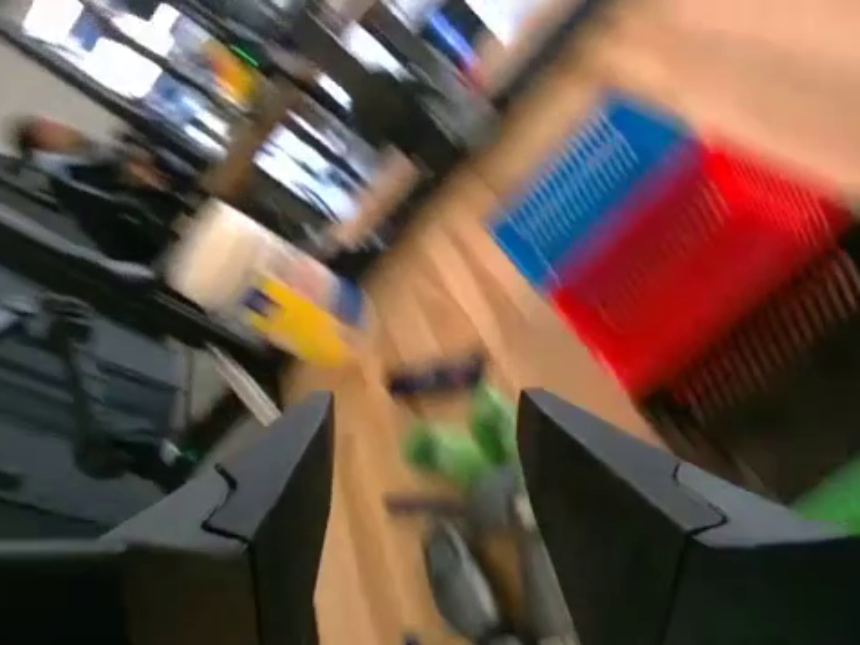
Looking at the image, how far left or right of the fingertips is the black basket at <841, 358>, in meters?
Answer:
0.238 m to the right
How far in front of the end effector tip, along its axis, is the black basket at <841, 358>, in meters?
Answer:
0.193 m
